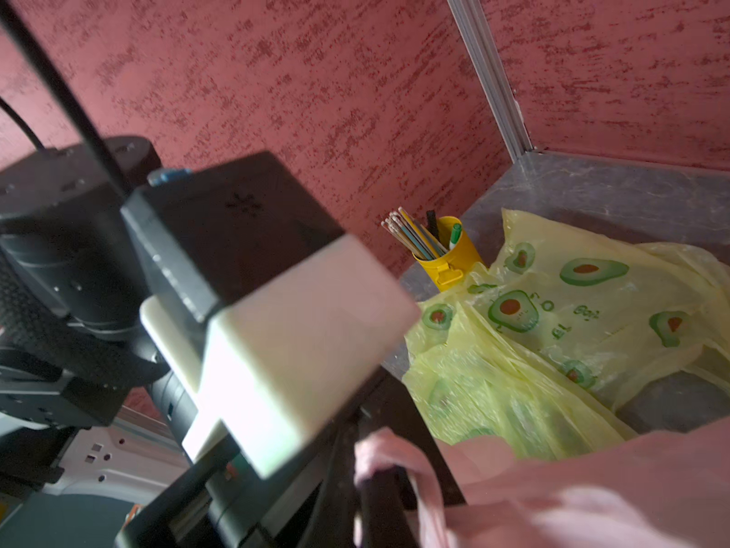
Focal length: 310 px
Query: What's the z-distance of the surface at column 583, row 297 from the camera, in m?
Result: Its depth is about 0.405 meters.
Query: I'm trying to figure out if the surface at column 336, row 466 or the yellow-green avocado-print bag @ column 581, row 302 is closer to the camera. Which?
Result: That would be the surface at column 336, row 466.
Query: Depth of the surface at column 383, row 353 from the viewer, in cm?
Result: Somewhere near 7.3 centimeters.
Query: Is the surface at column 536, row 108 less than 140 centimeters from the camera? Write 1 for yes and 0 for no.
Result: 1
